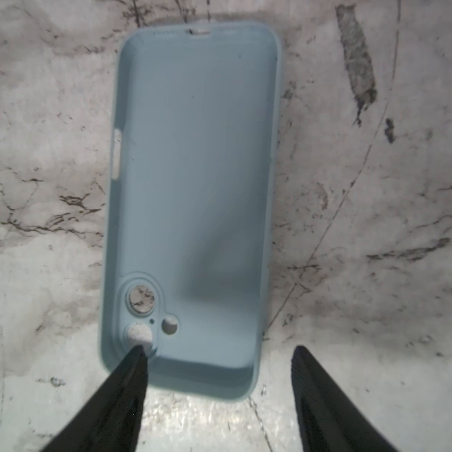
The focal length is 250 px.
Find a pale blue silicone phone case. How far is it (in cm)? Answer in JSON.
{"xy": [197, 76], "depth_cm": 11.7}
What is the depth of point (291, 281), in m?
0.111
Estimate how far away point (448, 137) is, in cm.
9.8
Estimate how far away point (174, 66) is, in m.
0.119
